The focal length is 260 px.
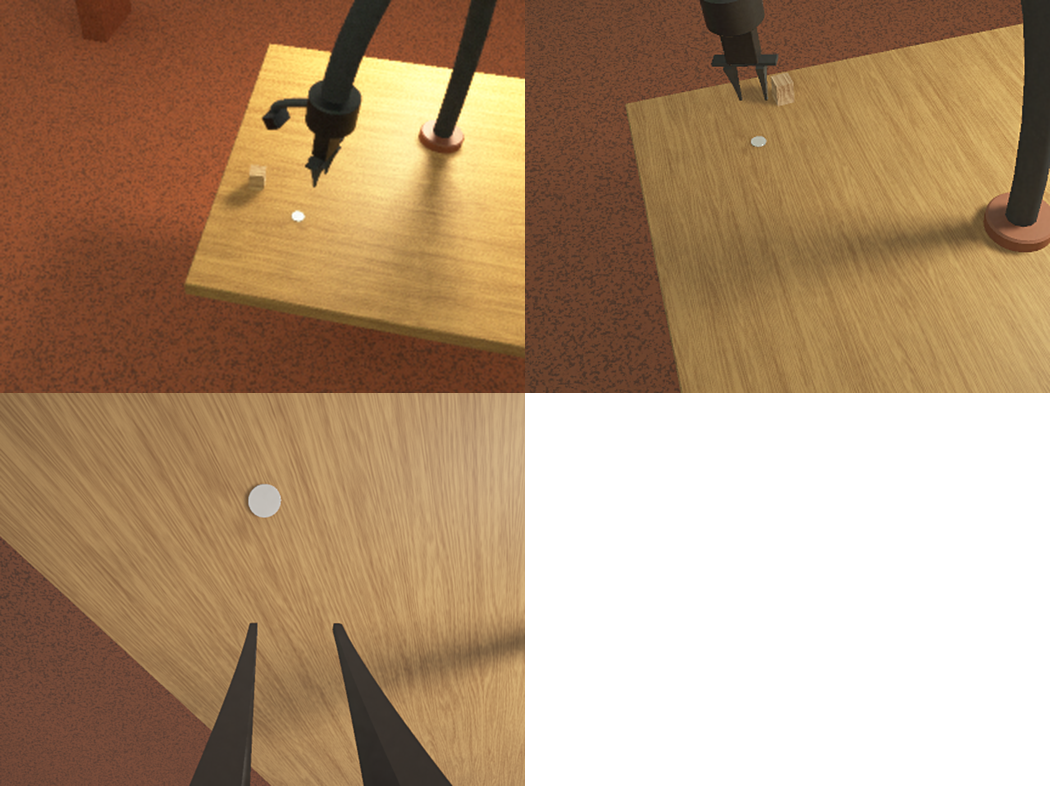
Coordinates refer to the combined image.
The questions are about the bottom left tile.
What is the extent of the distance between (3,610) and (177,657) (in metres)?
1.184

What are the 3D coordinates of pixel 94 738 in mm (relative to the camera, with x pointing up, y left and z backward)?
(-840, 951, -1493)

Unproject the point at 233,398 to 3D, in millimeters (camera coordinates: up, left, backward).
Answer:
(111, 17, -154)

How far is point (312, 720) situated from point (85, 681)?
131.1 cm

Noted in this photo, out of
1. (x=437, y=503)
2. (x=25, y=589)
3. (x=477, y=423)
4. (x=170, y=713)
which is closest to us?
(x=477, y=423)

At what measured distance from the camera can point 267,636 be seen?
0.253 m

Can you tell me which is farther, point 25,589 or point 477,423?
point 25,589

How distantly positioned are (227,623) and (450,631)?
21.9cm

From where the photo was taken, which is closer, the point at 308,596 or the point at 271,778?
the point at 308,596

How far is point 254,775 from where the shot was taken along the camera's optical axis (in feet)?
6.047

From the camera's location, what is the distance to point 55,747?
1.518 metres

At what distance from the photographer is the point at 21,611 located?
1024 mm

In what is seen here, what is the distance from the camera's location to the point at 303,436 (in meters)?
0.166

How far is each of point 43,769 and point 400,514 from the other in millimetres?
2369

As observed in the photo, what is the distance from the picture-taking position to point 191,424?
0.521 ft

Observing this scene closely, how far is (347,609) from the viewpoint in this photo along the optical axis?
24.1 cm

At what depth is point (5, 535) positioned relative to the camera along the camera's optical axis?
0.188 m
